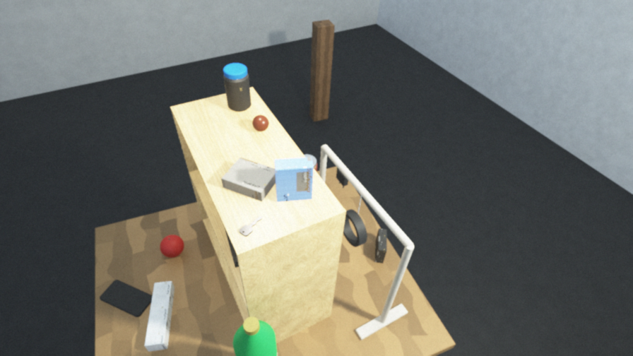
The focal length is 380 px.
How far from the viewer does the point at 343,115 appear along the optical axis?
2.90 meters

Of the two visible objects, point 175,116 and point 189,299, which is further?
point 189,299

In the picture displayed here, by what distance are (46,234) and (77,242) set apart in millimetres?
194

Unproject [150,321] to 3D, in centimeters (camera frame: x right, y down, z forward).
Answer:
(-44.0, 37.9, 99.6)

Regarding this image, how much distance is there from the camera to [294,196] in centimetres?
74.3

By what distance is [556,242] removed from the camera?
212.2cm

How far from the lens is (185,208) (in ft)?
4.34

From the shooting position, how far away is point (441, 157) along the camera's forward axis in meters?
2.60

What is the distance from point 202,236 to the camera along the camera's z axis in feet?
4.07

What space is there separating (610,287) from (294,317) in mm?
1860

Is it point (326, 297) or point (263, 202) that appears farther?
point (326, 297)

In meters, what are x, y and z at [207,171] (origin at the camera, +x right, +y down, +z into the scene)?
(-0.233, -0.014, 0.803)

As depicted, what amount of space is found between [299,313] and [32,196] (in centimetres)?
207.9

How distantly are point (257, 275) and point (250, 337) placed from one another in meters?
0.12

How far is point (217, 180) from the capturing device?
0.79 meters

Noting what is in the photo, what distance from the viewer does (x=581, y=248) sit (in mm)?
2098

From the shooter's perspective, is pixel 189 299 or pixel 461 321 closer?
pixel 189 299
